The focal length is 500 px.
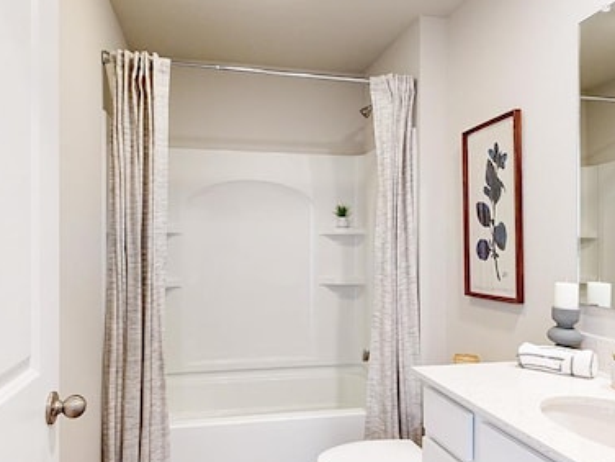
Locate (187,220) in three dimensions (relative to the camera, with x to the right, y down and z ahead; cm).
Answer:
(-81, -7, 335)

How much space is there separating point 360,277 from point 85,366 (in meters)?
2.00

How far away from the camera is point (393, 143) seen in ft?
8.48

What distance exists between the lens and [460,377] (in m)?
1.54

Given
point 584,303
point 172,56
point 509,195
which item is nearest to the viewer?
point 584,303

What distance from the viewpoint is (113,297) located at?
2.18 meters

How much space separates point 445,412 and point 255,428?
50.7 inches

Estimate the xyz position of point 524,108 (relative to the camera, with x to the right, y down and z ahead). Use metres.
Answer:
(0.86, -0.48, 2.00)

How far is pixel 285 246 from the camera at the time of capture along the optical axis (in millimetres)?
3500

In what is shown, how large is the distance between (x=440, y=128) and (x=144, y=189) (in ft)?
4.98

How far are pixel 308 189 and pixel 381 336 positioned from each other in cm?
132

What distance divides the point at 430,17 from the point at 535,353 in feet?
5.86

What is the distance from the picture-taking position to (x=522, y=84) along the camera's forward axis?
6.61 feet

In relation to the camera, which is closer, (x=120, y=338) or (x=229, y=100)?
(x=120, y=338)

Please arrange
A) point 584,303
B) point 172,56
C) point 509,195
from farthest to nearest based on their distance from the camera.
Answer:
point 172,56 → point 509,195 → point 584,303

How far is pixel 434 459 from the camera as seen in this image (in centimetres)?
153

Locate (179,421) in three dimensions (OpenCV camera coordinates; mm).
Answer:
(-660, 983, 2502)

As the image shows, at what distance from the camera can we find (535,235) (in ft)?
6.41

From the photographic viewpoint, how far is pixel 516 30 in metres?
2.06

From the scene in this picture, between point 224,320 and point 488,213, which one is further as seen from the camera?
point 224,320

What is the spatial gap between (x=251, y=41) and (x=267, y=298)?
1648mm

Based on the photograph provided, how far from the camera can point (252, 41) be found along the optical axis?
2935 mm

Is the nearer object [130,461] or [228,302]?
[130,461]
